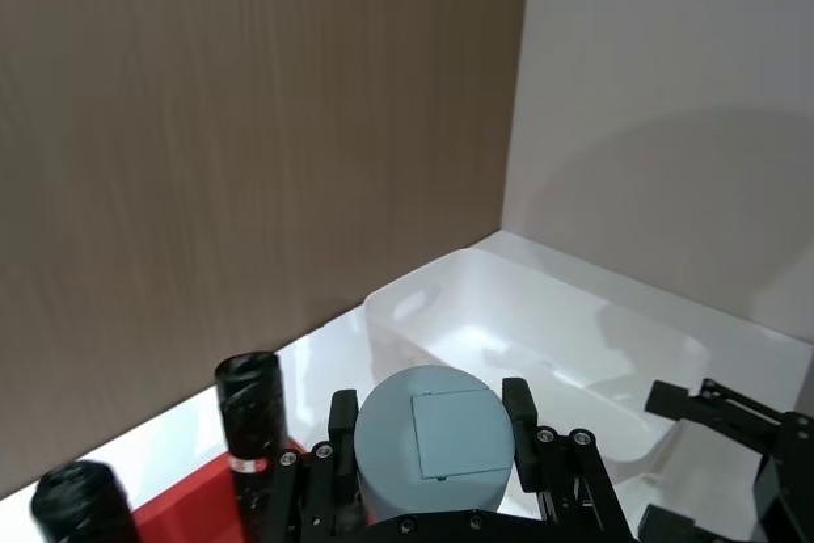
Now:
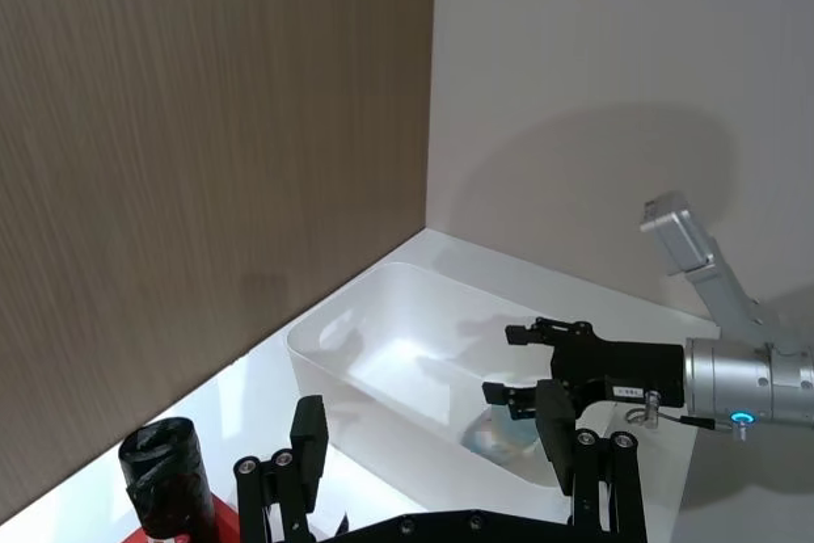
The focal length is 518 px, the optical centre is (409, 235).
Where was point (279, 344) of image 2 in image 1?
[351, 319]
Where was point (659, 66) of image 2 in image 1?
[758, 66]
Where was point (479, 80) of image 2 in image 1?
[565, 82]
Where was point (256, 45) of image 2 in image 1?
[357, 33]
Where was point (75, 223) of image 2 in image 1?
[189, 179]
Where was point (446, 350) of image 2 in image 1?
[516, 342]
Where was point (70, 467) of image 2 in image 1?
[162, 405]
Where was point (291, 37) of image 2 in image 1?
[389, 28]
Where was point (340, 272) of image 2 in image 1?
[415, 261]
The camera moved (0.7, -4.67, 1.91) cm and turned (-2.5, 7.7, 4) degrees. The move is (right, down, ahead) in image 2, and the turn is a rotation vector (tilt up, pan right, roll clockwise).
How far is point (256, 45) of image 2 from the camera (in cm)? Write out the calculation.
Match in image 1: (357, 33)
Lens distortion: small
Without the rotation = (357, 33) rotated by (2.5, -7.7, -4) degrees = (268, 8)
Shift in y = 8 − 45 = -37 px
Pixels from centre = 8 − 235 = -227 px
Depth = (focal length × move down − pixels from centre × move ahead) / shift = (518 × (-4.67) − (-227) × 1.91) / (-37) = (-2419.06 − (-433.57)) / (-37) = -1985.49 / (-37) = 53.7 cm
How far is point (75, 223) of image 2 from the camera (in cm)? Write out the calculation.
Match in image 1: (189, 179)
Lens distortion: small
Without the rotation = (189, 179) rotated by (2.5, -7.7, -4) degrees = (95, 170)
Shift in y = 170 − 223 = -53 px
Pixels from centre = 170 − 235 = -65 px
Depth = (focal length × move down − pixels from centre × move ahead) / shift = (518 × (-4.67) − (-65) × 1.91) / (-53) = (-2419.06 − (-124.15)) / (-53) = -2294.91 / (-53) = 43.3 cm
